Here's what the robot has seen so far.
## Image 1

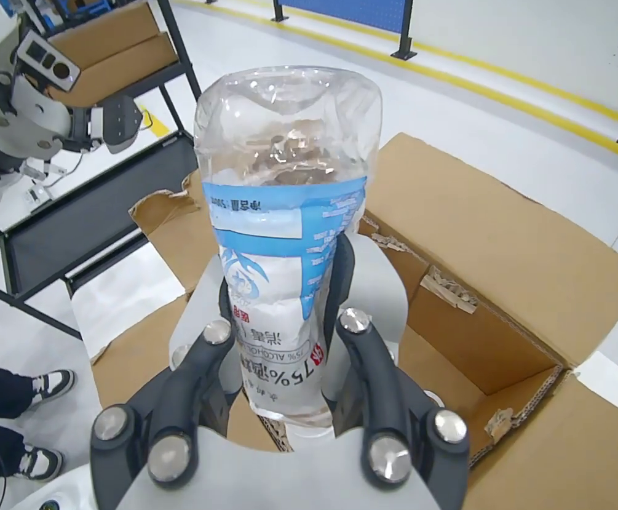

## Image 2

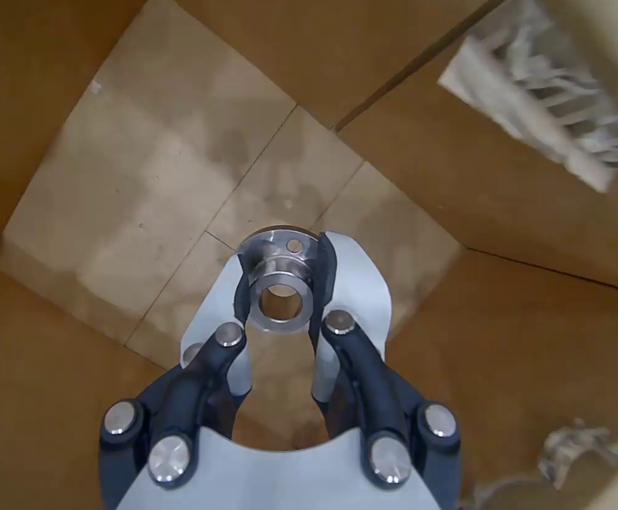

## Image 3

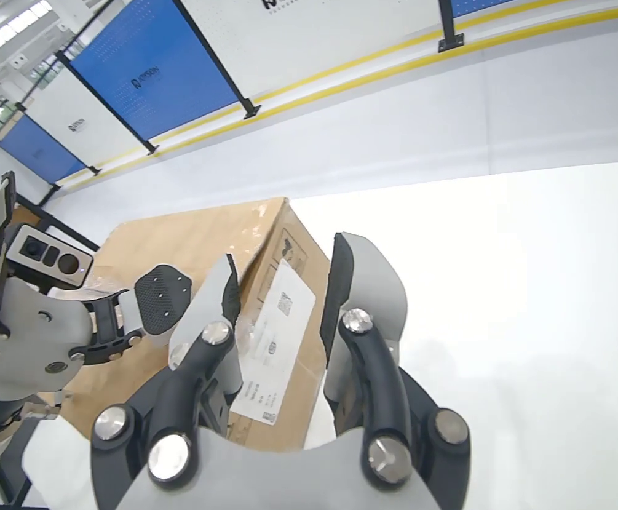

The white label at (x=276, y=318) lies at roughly 26.2cm from the camera.
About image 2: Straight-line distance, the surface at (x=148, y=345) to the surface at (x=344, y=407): 20.2cm.
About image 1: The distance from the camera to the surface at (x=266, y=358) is 10.5cm.
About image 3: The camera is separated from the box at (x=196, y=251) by 29.1cm.
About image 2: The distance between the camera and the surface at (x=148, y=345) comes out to 22.7cm.
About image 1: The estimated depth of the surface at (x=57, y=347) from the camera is 103.9cm.
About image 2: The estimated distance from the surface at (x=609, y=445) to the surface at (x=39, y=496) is 23.2cm.
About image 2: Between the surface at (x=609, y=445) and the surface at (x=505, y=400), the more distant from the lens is the surface at (x=505, y=400).
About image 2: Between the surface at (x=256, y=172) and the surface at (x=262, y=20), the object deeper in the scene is the surface at (x=256, y=172).
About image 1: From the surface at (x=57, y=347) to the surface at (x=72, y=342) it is 5.6cm.
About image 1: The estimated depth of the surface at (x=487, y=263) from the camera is 30.4cm.
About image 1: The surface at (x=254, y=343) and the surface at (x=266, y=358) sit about 0.7cm from each other.
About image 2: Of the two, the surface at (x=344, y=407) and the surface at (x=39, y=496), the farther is the surface at (x=39, y=496).
